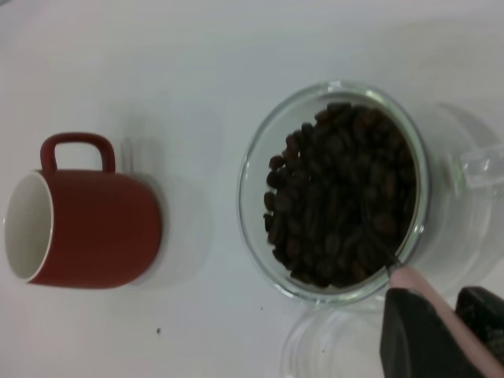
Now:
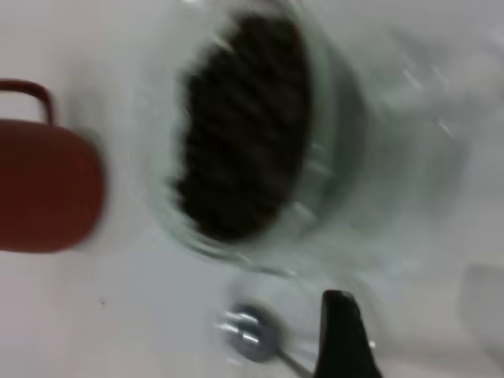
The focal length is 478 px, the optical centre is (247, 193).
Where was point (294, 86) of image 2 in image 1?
[386, 164]
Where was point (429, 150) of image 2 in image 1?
[482, 206]
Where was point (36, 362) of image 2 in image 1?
out of view
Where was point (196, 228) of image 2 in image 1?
[295, 277]
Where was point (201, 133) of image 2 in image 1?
[295, 196]
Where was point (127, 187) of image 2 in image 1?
[186, 229]
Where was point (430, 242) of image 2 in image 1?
[486, 284]
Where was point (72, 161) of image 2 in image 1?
[137, 206]
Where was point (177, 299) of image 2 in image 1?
[240, 332]
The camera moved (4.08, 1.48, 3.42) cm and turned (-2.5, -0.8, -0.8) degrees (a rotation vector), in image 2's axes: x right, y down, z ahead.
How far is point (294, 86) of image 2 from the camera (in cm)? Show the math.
Same point in image 1: (386, 164)
Lens distortion: small
With the camera's turn undone = (386, 164) rotated by (2.5, 0.8, 0.8) degrees = (394, 145)
Disparity in x = 394 − 294 = 100 px
Pixels from centre = 394 − 247 = 147 px
Depth = (focal length × move right − pixels from centre × move ahead) ÷ disparity = (478 × 4.08 − 147 × 3.42) ÷ 100 = (1950.24 − 502.74) ÷ 100 = 1447.5 ÷ 100 = 14.5 cm
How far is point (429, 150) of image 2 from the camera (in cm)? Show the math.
Same point in image 1: (482, 206)
Lens distortion: small
With the camera's turn undone = (482, 206) rotated by (2.5, 0.8, 0.8) degrees = (490, 189)
Disparity in x = 490 − 429 = 61 px
Pixels from centre = 490 − 247 = 243 px
Depth = (focal length × move right − pixels from centre × move ahead) ÷ disparity = (478 × 4.08 − 243 × 3.42) ÷ 61 = (1950.24 − 831.06) ÷ 61 = 1119.18 ÷ 61 = 18.3 cm
